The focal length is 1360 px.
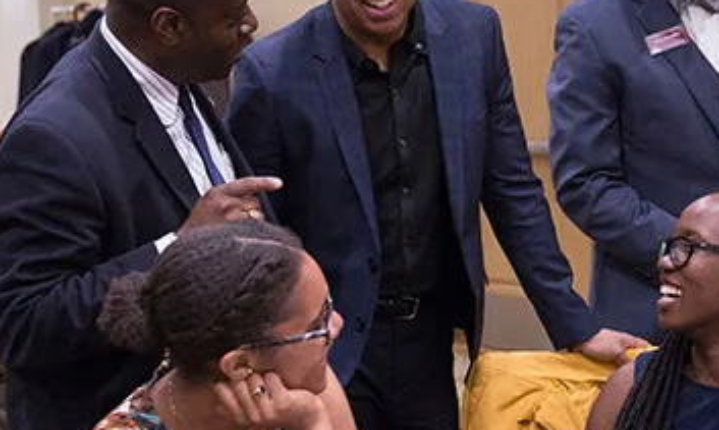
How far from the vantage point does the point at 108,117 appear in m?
2.01

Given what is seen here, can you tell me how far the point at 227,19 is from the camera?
2063 millimetres

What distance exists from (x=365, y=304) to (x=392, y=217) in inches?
6.6

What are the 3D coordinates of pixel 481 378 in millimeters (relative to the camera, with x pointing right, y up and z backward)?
(207, -276, -2308)

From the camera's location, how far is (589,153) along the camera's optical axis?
2587 mm

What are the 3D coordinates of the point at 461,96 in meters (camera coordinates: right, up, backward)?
(0.19, 0.21, -2.49)

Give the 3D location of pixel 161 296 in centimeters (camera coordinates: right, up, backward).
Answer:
(-24, -10, -164)

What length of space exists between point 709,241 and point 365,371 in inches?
27.4

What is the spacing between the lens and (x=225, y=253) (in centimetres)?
163

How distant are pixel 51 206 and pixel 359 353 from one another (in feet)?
2.30

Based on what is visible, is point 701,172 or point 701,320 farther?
point 701,172

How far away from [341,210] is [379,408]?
0.37 meters

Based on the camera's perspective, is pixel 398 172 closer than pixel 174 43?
No

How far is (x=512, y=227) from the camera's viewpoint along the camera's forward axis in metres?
2.60

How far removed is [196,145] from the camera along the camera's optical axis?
2.16 m

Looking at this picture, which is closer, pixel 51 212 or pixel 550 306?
pixel 51 212

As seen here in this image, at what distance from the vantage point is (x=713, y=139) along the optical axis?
8.40 ft

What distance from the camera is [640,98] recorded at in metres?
2.59

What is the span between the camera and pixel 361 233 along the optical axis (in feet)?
7.93

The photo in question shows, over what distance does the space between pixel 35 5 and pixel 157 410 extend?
5894 mm

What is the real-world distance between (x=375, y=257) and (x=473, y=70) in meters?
0.40
